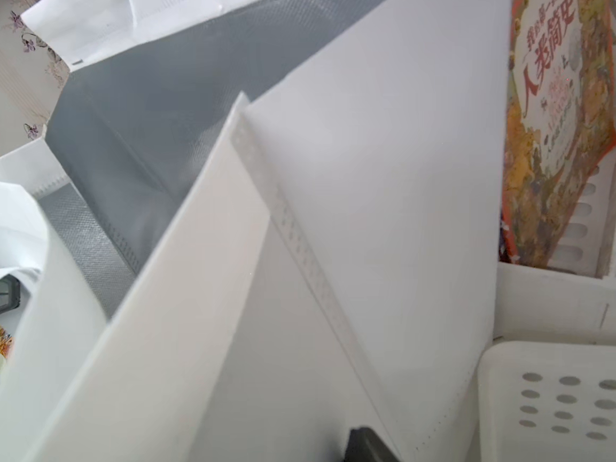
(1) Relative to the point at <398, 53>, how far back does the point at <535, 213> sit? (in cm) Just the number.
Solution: 20.4
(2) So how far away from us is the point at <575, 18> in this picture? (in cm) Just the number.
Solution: 30.0
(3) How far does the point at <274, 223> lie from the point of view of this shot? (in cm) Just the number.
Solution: 7.4
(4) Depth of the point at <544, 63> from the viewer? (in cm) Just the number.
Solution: 27.2
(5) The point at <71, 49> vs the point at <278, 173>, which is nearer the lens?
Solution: point at <278, 173>
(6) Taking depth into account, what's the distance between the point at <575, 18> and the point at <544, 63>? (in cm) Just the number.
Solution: 5.7
